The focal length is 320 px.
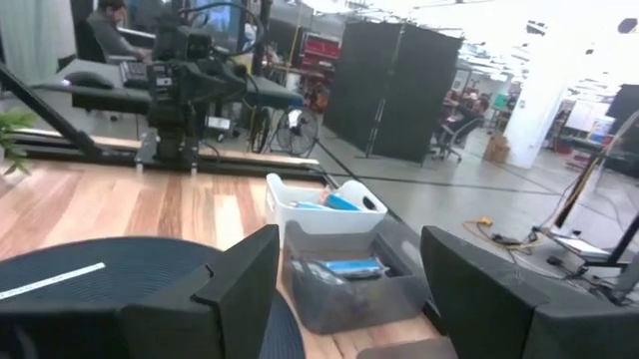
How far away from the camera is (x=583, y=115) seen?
4.504 meters

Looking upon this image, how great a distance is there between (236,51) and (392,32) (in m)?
3.253

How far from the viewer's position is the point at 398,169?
13.584 ft

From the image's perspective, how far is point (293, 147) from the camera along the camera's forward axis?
12.046ft

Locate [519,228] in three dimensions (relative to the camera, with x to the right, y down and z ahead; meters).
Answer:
(1.962, 0.452, 3.166)

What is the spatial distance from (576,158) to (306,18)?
452.5 cm

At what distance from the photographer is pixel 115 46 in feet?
9.999

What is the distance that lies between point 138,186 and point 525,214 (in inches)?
157.97

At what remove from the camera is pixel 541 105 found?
481.9cm

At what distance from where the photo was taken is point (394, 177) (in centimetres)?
383.2

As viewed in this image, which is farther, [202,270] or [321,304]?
[321,304]

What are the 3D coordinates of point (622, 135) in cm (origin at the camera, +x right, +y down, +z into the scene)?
(217.6, -34.4, 231.4)

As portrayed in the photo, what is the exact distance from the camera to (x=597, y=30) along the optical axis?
4.407 metres

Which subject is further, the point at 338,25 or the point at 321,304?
the point at 338,25

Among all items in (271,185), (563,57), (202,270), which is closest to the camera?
(202,270)

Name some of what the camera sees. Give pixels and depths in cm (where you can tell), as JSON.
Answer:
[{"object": "blue bar", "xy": [348, 268], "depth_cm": 47.7}, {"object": "white bin", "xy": [324, 207]}]

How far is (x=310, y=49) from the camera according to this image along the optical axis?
450.3 centimetres

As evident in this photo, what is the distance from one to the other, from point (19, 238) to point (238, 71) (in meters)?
0.401
